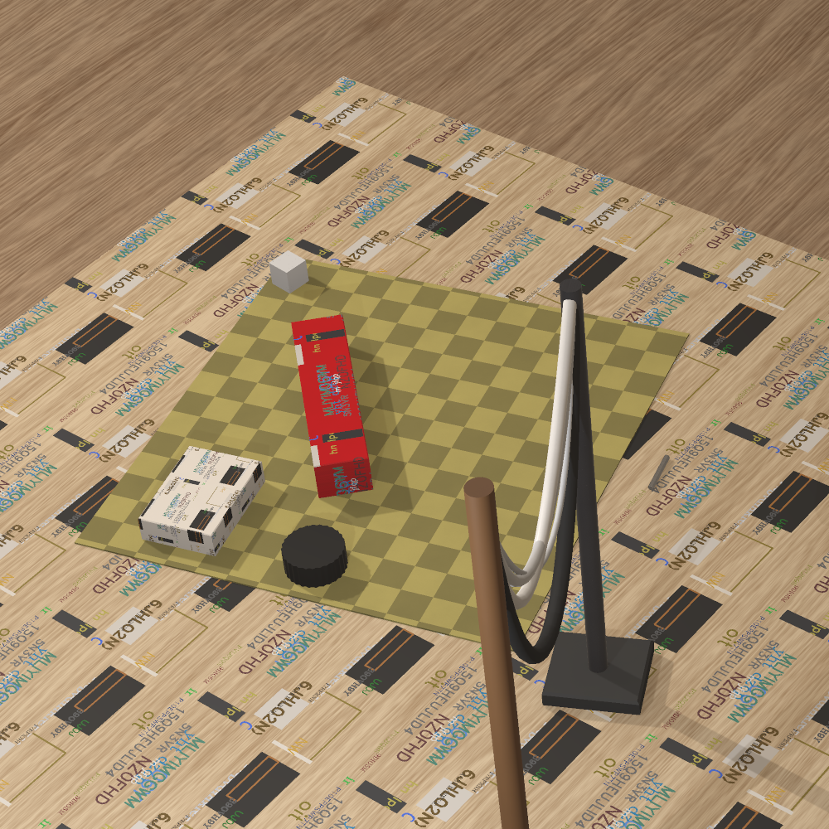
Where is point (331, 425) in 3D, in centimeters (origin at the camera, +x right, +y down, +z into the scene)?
(-7.0, 0.9, 220.6)

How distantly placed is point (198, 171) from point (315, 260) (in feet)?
4.310

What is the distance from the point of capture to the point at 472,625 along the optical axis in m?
2.063

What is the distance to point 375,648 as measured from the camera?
2.056 metres

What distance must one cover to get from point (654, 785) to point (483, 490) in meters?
0.482

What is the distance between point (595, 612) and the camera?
1.952 m

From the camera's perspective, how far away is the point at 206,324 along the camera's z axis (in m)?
2.388

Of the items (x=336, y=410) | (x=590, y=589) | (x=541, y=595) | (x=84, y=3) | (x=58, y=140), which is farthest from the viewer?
(x=84, y=3)

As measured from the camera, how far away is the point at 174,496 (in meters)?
2.176

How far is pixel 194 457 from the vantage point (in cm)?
221.1

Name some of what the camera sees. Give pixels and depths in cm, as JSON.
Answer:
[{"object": "block", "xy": [288, 272], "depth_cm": 239.4}]

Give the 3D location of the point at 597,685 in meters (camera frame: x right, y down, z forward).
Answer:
(0.137, 0.204, 1.983)

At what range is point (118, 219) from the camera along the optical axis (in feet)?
11.992

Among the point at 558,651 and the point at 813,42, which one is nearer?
the point at 558,651

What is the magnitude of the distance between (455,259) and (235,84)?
1.529 meters

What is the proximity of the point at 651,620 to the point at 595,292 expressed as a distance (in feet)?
1.371

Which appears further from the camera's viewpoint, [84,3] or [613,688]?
[84,3]

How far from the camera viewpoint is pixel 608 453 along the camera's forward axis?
2200mm
